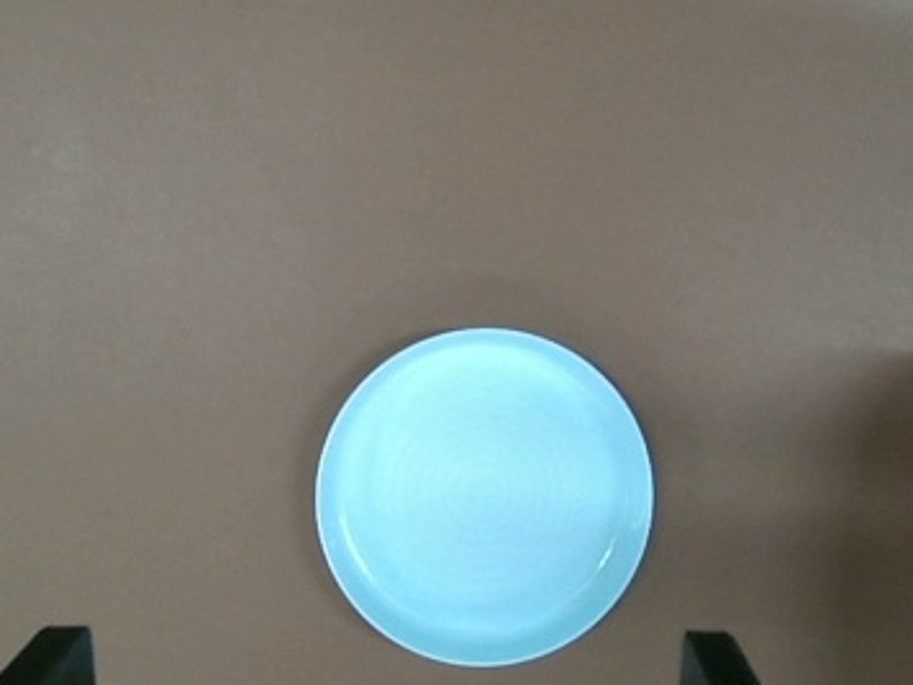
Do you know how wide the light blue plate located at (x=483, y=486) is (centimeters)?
around 18.4cm
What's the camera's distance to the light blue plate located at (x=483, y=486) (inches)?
around 22.1in
